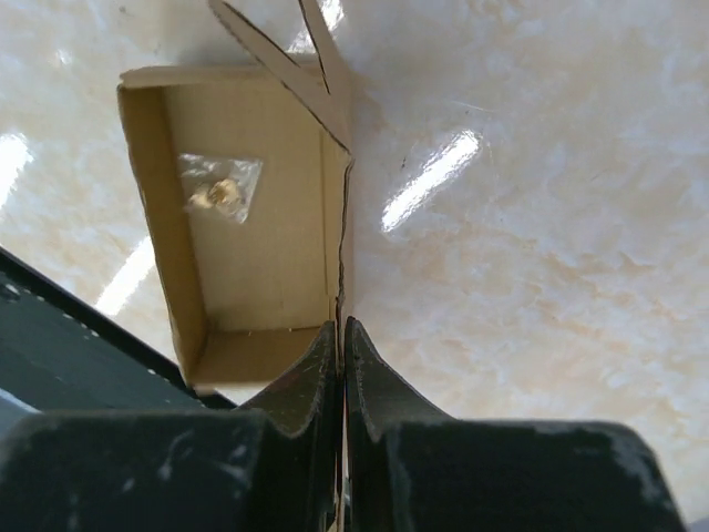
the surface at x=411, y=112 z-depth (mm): 245
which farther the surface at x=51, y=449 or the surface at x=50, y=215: surface at x=50, y=215
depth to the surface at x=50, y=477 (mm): 30
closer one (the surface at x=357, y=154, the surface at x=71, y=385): surface at x=357, y=154
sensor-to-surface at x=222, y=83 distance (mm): 237
